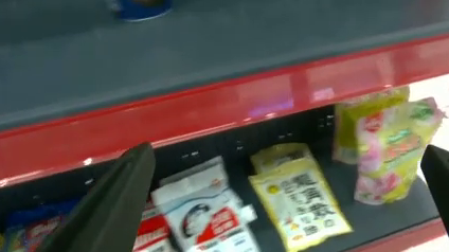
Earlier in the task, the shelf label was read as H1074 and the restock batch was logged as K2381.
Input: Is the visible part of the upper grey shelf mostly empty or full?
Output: The visible part of the upper shelf is mostly empty.
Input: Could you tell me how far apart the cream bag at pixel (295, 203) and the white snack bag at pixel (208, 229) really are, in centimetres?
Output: ~17.2 cm
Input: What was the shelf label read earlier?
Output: The shelf label was H1074.
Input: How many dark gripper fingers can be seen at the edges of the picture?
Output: There are two dark gripper fingers.
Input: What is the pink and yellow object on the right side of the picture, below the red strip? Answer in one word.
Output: Bag
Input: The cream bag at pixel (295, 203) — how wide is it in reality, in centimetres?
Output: ~13.7 cm
